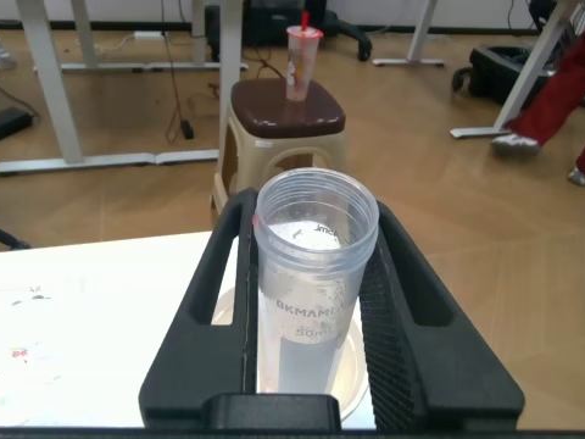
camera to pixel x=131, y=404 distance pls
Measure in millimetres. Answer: Approximately 228 mm
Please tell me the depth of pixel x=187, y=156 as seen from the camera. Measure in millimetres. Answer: Approximately 1611 mm
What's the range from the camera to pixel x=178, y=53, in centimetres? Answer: Approximately 246.5 cm
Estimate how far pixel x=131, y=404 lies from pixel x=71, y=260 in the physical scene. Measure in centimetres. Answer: Approximately 13.0 cm
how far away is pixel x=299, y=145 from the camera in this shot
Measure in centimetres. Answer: Approximately 104.2 cm
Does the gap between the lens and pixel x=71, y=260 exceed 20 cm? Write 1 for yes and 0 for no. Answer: 1
